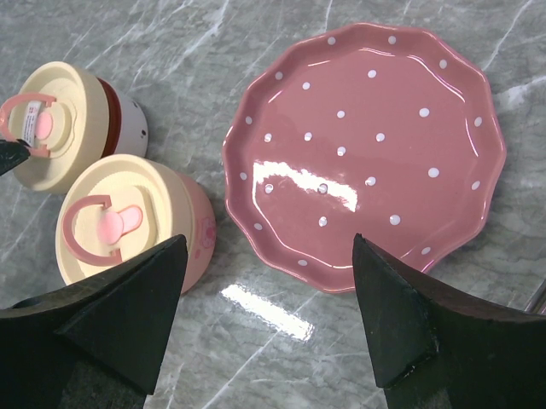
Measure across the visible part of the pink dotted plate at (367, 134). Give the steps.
Real size ≈ 19.0 cm
Edge pixels: (226, 189), (497, 120)
Size in the image = √((497 − 226)² + (189 − 120)²) = 280 px
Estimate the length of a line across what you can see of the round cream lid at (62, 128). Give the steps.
Real size ≈ 11.0 cm
Edge pixels: (58, 192), (67, 64)
Size in the image = √((67 − 58)² + (192 − 64)²) = 128 px
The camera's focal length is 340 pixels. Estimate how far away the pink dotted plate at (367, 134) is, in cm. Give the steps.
Distance = focal length × real size / size in the image = 340 × 19.0 / 280 = 23.1 cm
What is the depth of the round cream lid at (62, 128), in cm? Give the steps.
Distance = focal length × real size / size in the image = 340 × 11.0 / 128 = 29.2 cm
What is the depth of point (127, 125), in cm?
30.1
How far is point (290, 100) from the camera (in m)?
0.274
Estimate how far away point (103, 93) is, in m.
0.285
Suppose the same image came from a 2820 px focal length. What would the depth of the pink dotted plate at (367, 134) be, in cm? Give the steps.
Distance = focal length × real size / size in the image = 2820 × 19.0 / 280 = 191.4 cm
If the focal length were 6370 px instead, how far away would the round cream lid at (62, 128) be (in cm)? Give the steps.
Distance = focal length × real size / size in the image = 6370 × 11.0 / 128 = 547.4 cm
